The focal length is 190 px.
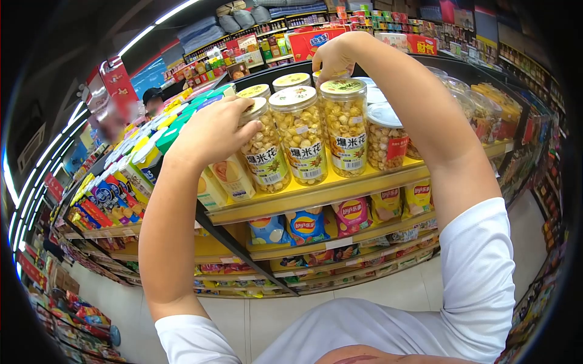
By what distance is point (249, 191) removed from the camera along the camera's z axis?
42.3 centimetres

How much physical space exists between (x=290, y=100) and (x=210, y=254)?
747mm

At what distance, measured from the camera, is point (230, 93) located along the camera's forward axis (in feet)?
1.365

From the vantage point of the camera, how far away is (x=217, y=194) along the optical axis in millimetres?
417

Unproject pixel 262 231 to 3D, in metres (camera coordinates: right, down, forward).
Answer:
(-0.094, 0.162, 0.605)

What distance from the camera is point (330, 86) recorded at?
0.296 meters

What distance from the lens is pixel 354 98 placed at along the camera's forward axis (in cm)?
29.1

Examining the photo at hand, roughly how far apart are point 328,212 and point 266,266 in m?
0.462

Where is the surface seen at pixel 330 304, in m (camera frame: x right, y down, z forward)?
(0.106, 0.321, 0.408)

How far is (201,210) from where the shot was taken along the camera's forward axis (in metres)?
0.430

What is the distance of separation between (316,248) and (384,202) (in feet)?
0.918

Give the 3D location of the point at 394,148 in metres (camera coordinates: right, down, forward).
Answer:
(0.216, -0.072, 0.339)

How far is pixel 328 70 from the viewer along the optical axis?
11.63 inches

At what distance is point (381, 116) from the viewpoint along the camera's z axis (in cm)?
33.5

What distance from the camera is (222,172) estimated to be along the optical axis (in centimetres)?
36.6
